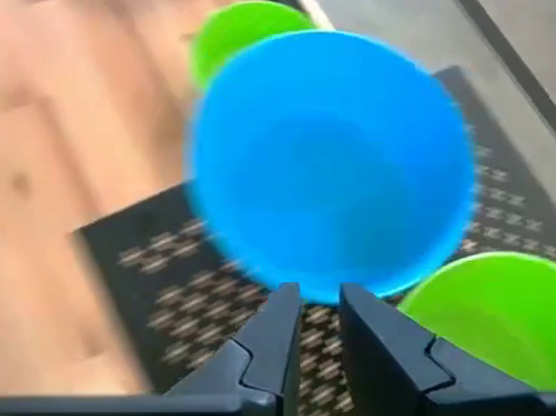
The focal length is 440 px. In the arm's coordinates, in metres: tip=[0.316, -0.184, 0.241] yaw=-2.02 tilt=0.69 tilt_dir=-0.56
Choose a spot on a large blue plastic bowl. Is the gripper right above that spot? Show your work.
Large blue plastic bowl: at (333, 158)
Spot straight below the gripper: (271, 355)
Error right in the image ~ 0.017 m
Error up in the image ~ 0.082 m
Image right, in the arm's axes = (cos(yaw), sin(yaw)) = (cos(-2.02), sin(-2.02)) = (-0.434, -0.901)
Image up, in the arm's axes = (-sin(yaw), cos(yaw)) = (0.901, -0.434)
Move = error right * image right + error up * image up = 0.017 * (-0.434, -0.901) + 0.082 * (0.901, -0.434) = (0.067, -0.051) m
Target = tip + move = (0.316, -0.184) + (0.067, -0.051) = (0.383, -0.235) m
Length of the move = sqrt(0.067**2 + (-0.051)**2) = 0.084 m
Lined up (within 0.02 m)? 0.084 >= 0.02, so no
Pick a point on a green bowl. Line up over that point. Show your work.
Green bowl: at (510, 305)
Spot straight below the gripper: (271, 355)
Error right in the image ~ 0.102 m
Error up in the image ~ 0.015 m
Image right, in the arm's axes = (cos(yaw), sin(yaw)) = (cos(-2.02), sin(-2.02)) = (-0.434, -0.901)
Image up, in the arm's axes = (-sin(yaw), cos(yaw)) = (0.901, -0.434)
Move = error right * image right + error up * image up = 0.102 * (-0.434, -0.901) + 0.015 * (0.901, -0.434) = (-0.031, -0.098) m
Target = tip + move = (0.316, -0.184) + (-0.031, -0.098) = (0.285, -0.282) m
Length of the move = sqrt((-0.031)**2 + (-0.098)**2) = 0.103 m
Lined up before moving (within 0.02 m)? 0.103 >= 0.02, so no
